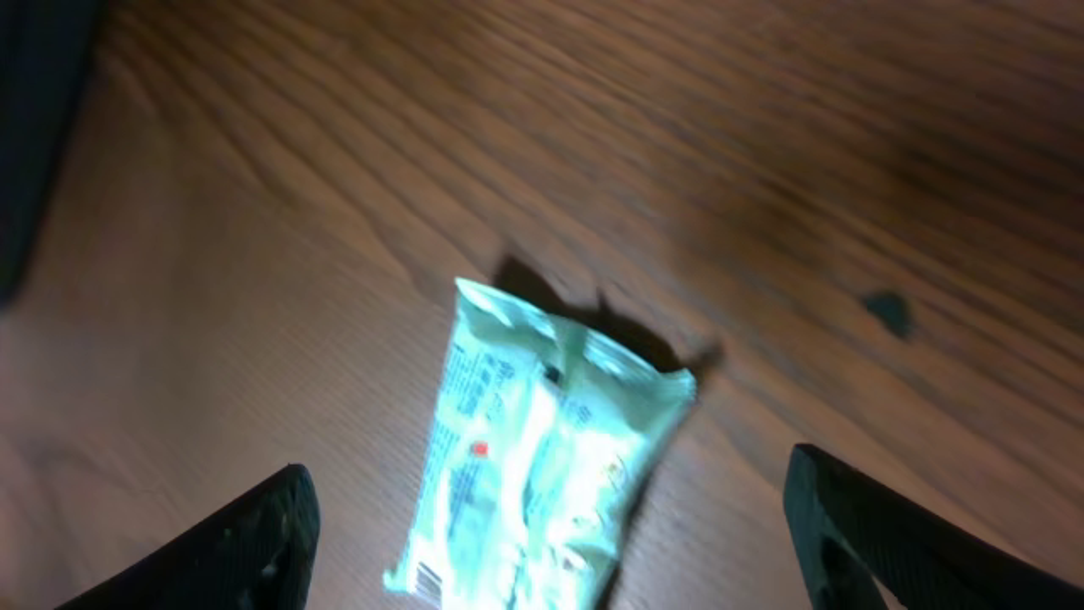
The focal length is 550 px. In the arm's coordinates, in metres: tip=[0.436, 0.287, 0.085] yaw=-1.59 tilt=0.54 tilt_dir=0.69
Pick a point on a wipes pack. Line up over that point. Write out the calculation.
Wipes pack: at (559, 412)
Spot straight below the gripper: (622, 418)
Error right in the picture ≈ -0.019 m
Error up in the picture ≈ 0.001 m
Picture right, in the arm's axes = (cos(yaw), sin(yaw)) = (cos(-1.59), sin(-1.59)) = (-0.019, -1.000)
Picture up, in the arm's axes = (-sin(yaw), cos(yaw)) = (1.000, -0.019)
Move = error right × picture right + error up × picture up = -0.019 × (-0.019, -1.000) + 0.001 × (1.000, -0.019) = (0.001, 0.019) m
New position = tip + move = (0.436, 0.287) + (0.001, 0.019) = (0.437, 0.306) m
Length of the move = √(0.001² + 0.019²) = 0.019 m
Lined up to begin with (within 0.02 m)? 0.019 < 0.02, so yes
